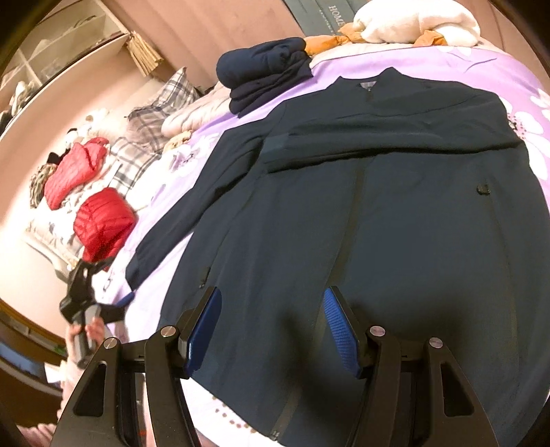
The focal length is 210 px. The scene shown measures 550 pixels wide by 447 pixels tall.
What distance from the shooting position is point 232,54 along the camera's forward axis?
1.718 ft

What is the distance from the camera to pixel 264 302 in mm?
203

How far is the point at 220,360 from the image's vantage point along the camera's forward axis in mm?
185

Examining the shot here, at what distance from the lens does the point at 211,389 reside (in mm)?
168

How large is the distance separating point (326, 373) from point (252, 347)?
76 mm

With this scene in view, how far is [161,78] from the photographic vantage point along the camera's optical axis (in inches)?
41.73

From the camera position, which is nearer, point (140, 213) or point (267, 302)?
point (267, 302)

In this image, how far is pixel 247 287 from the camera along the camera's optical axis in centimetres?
22.3

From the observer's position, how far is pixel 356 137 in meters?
0.266

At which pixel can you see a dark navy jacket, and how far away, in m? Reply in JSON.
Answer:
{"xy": [377, 213], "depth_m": 0.196}

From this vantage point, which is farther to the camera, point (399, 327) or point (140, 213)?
point (140, 213)

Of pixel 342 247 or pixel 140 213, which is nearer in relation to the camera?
pixel 342 247

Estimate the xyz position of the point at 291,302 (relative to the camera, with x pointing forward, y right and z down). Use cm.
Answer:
(18.9, 1.4, 6.8)

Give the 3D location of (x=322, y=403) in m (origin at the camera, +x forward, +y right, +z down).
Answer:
(0.120, 0.037, 0.136)

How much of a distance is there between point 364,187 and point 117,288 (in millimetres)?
580

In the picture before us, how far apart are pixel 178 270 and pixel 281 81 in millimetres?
568

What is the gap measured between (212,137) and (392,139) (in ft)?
1.895

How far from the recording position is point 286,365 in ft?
0.509

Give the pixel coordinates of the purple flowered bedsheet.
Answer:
[515,72]
